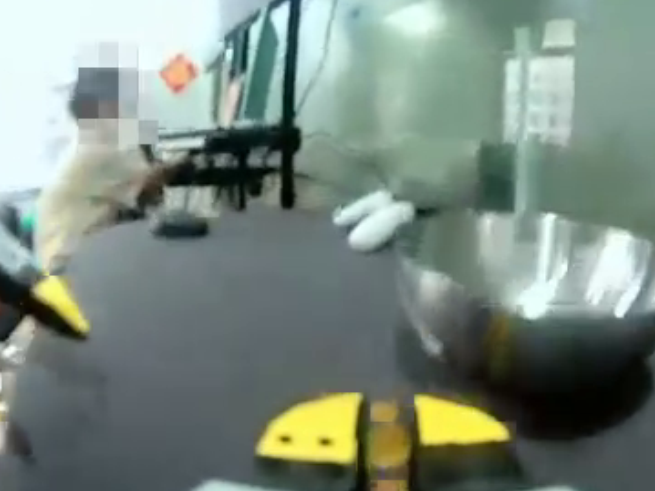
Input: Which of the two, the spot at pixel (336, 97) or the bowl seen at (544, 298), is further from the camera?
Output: The spot at pixel (336, 97).
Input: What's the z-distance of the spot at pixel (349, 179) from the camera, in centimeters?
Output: 122.0 cm.
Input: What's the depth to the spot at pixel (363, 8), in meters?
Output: 0.984 m.
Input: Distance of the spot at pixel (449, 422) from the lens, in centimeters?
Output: 8.9 cm.
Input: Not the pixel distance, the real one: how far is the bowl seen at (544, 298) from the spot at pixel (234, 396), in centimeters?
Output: 23.6 cm.
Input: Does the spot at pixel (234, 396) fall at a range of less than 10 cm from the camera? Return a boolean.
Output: False
